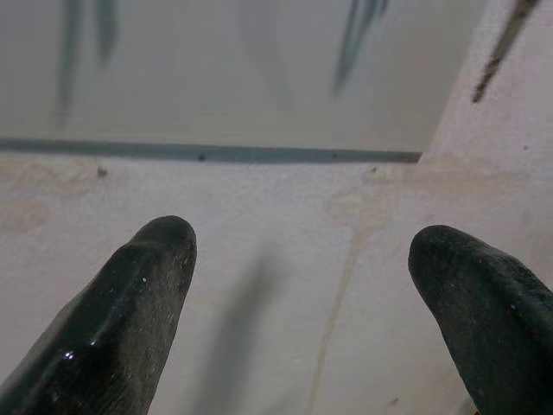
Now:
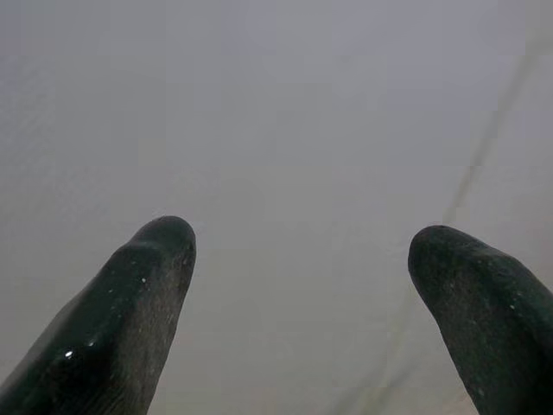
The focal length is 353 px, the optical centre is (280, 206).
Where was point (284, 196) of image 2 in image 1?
hidden
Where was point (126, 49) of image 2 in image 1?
out of view
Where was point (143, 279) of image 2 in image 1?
on the gripper
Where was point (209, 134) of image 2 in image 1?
hidden
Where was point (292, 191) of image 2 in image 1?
hidden
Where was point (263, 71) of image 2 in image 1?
hidden
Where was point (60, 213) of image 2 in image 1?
out of view
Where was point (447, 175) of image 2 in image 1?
[314, 315]
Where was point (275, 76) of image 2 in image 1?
hidden
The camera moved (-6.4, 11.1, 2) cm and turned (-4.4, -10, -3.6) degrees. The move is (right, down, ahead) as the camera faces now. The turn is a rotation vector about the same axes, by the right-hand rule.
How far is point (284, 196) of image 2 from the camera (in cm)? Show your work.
In image 1: hidden, so can't triangulate
Depth ≈ 30.6 cm
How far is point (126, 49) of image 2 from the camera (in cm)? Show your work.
In image 1: out of view, so can't triangulate
Depth ≈ 22.0 cm
